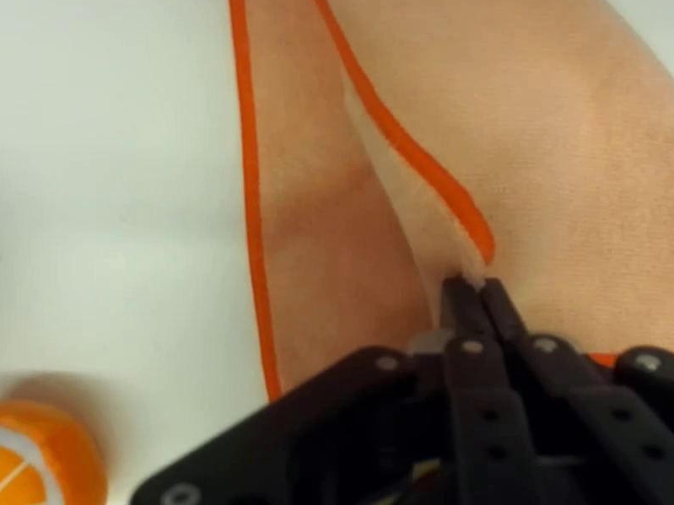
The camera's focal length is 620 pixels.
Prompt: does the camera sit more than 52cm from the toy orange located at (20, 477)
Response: no

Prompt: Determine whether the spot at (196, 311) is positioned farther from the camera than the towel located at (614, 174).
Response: yes

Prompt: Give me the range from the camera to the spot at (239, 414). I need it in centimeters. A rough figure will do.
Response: 25cm

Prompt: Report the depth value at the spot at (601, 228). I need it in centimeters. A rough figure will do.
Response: 21cm

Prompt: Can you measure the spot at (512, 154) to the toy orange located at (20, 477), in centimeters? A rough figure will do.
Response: 20cm

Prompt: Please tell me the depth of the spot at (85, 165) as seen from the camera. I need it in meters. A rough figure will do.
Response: 0.24m

